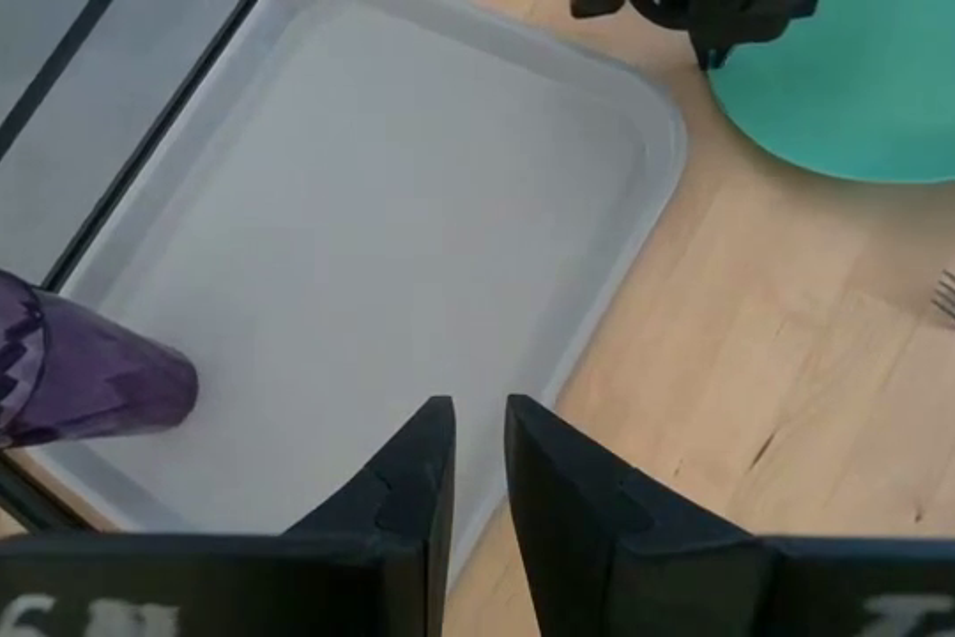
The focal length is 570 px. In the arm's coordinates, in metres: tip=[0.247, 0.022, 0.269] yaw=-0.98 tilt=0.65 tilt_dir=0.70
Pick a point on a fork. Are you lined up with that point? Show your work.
Fork: at (954, 298)
Where the gripper would land, going straight down: (471, 477)
Gap right in the image ~ 0.305 m
Gap up in the image ~ 0.105 m
Image right, in the arm's axes = (cos(yaw), sin(yaw)) = (cos(-0.98), sin(-0.98)) = (0.557, -0.830)
Image up, in the arm's axes = (-sin(yaw), cos(yaw)) = (0.830, 0.557)
Move = gap right * image right + gap up * image up = 0.305 * (0.557, -0.830) + 0.105 * (0.830, 0.557) = (0.257, -0.195) m
New position = tip + move = (0.247, 0.022) + (0.257, -0.195) = (0.504, -0.173) m
Length of the move = sqrt(0.257**2 + (-0.195)**2) = 0.323 m
Lined up (within 0.02 m)? 0.323 >= 0.02, so no
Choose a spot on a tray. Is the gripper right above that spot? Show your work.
Tray: at (384, 218)
Where the gripper would land, going straight down: (471, 477)
Gap right in the image ~ -0.059 m
Gap up in the image ~ 0.188 m
Image right, in the arm's axes = (cos(yaw), sin(yaw)) = (cos(-0.98), sin(-0.98)) = (0.557, -0.830)
Image up, in the arm's axes = (-sin(yaw), cos(yaw)) = (0.830, 0.557)
Move = gap right * image right + gap up * image up = -0.059 * (0.557, -0.830) + 0.188 * (0.830, 0.557) = (0.123, 0.154) m
New position = tip + move = (0.247, 0.022) + (0.123, 0.154) = (0.370, 0.176) m
Length of the move = sqrt(0.123**2 + 0.154**2) = 0.197 m
Lined up (within 0.02 m)? 0.197 >= 0.02, so no
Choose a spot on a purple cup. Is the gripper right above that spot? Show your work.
Purple cup: at (15, 372)
Where the gripper would land, going straight down: (471, 477)
Gap right in the image ~ -0.251 m
Gap up in the image ~ 0.054 m
Image right, in the arm's axes = (cos(yaw), sin(yaw)) = (cos(-0.98), sin(-0.98)) = (0.557, -0.830)
Image up, in the arm's axes = (-sin(yaw), cos(yaw)) = (0.830, 0.557)
Move = gap right * image right + gap up * image up = -0.251 * (0.557, -0.830) + 0.054 * (0.830, 0.557) = (-0.095, 0.238) m
New position = tip + move = (0.247, 0.022) + (-0.095, 0.238) = (0.152, 0.260) m
Length of the move = sqrt((-0.095)**2 + 0.238**2) = 0.256 m
Lined up (within 0.02 m)? 0.256 >= 0.02, so no
